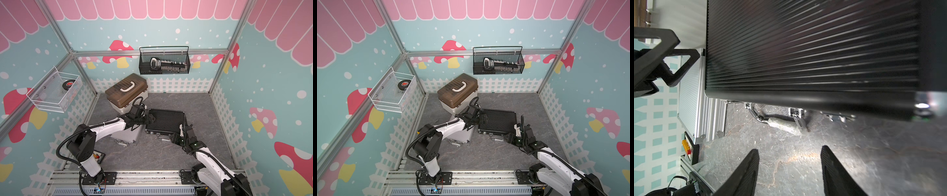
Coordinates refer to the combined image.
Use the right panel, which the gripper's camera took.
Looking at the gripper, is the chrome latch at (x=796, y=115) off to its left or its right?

right

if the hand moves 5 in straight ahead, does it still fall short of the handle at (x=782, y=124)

No.

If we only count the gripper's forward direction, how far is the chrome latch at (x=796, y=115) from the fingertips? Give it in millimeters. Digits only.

68

